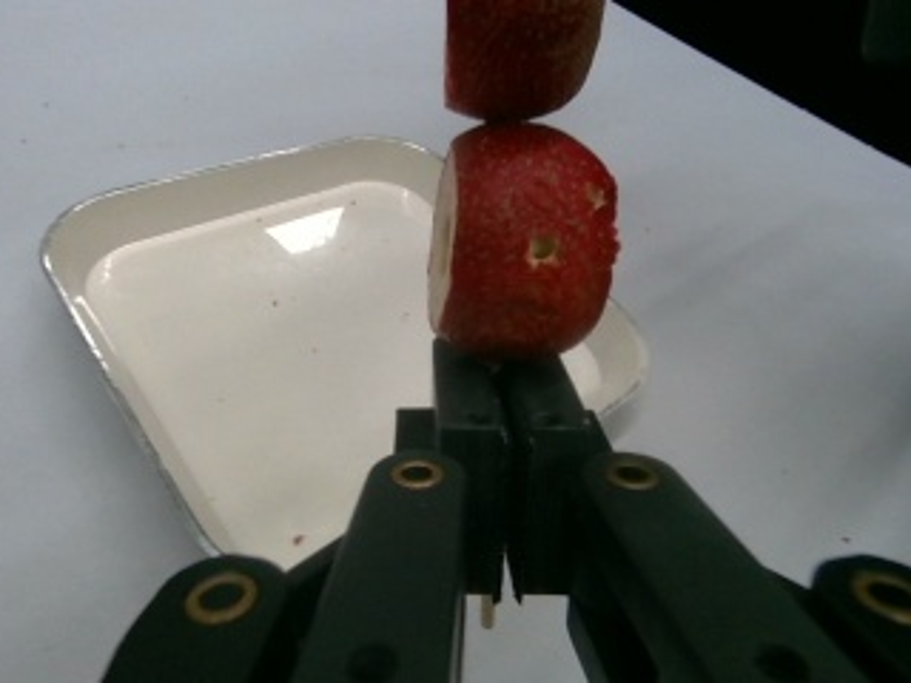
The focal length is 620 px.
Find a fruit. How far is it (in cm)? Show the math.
Pixel: (522, 254)
Edge pixels: (522, 123), (522, 357)
Size in the image = 357 − 123 = 234 px
Physical size ≈ 3.2 cm
Depth = focal length × physical size / size in the image = 620 × 3.2 / 234 = 8.5 cm
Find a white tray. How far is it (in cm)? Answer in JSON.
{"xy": [237, 271], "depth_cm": 20.9}
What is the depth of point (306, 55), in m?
0.333
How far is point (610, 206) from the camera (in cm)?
8.4
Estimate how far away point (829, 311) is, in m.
0.270
